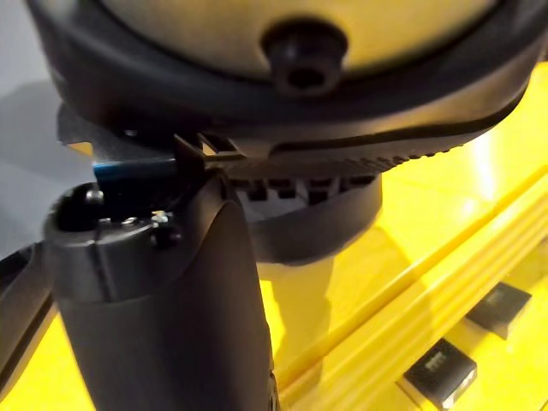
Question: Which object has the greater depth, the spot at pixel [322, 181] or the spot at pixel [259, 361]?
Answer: the spot at pixel [322, 181]

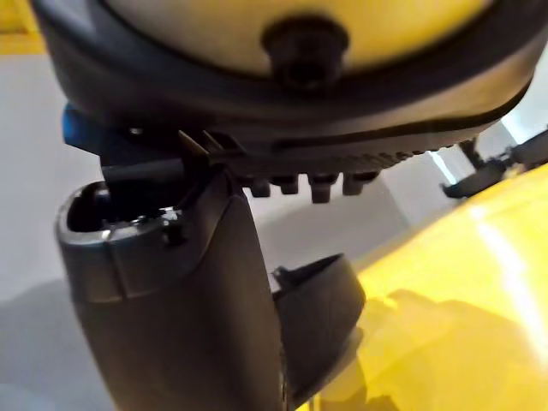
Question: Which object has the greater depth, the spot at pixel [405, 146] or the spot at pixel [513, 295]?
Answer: the spot at pixel [513, 295]

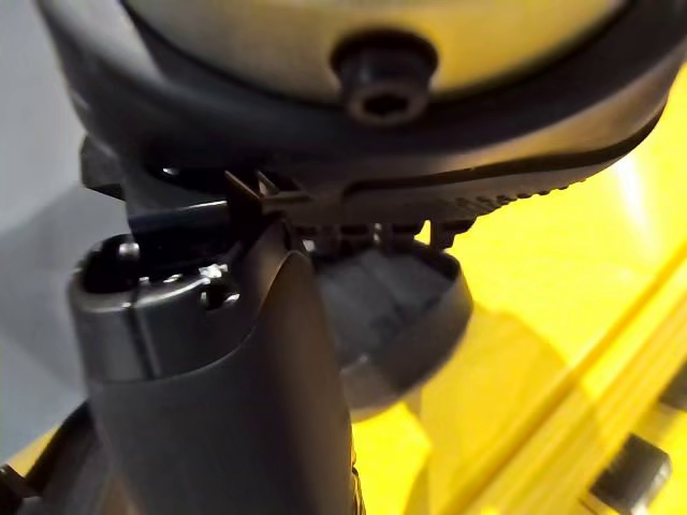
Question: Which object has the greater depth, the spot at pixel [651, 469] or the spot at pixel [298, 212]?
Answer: the spot at pixel [651, 469]

